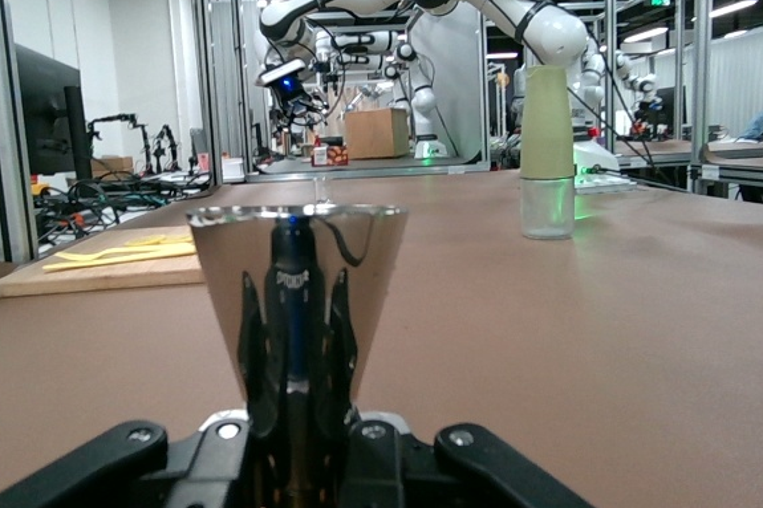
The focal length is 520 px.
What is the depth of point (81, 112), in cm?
139.5
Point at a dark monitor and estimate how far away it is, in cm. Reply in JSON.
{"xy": [51, 85], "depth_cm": 136.8}
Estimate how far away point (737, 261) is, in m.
0.533
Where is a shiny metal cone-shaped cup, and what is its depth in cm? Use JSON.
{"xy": [297, 275], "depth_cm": 10.6}
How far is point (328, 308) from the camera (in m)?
0.107
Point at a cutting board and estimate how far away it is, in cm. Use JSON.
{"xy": [179, 271], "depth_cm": 56.9}
